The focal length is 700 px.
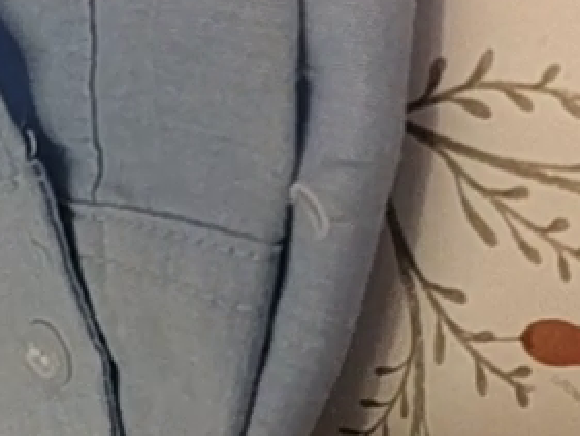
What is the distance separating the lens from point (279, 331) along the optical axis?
84mm

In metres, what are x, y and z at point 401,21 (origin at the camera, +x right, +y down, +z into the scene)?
(0.013, -0.021, 0.075)

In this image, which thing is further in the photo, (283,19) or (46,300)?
(46,300)

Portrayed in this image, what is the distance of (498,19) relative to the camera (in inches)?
2.89

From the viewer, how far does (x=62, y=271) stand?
0.335 ft

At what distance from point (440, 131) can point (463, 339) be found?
0.024 metres

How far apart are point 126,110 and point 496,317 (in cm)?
5.5

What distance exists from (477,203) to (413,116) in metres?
0.012

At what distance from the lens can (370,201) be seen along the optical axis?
0.079 metres

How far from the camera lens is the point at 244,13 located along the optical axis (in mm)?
81

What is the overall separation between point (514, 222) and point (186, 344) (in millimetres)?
45

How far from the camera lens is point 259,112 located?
0.082 meters

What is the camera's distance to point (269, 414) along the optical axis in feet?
0.277

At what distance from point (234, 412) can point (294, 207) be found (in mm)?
27

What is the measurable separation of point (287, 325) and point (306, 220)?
1.3cm

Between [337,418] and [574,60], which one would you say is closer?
[574,60]

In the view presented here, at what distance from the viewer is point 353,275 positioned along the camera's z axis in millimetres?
81

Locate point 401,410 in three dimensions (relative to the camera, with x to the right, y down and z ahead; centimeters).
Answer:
(1.4, 2.4, 8.6)

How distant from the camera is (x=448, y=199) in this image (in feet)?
0.261

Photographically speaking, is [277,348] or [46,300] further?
[46,300]

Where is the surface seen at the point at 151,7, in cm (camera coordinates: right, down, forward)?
(-1.8, -2.8, 8.8)
